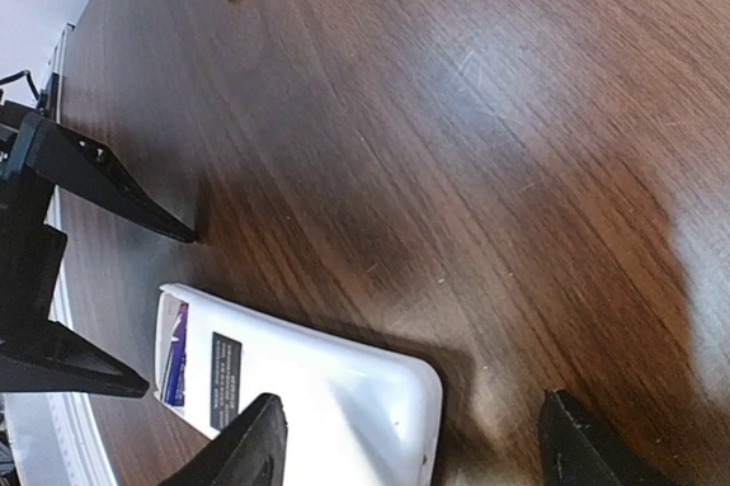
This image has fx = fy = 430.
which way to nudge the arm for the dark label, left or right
Left.
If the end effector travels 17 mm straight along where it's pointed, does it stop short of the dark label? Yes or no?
Yes.
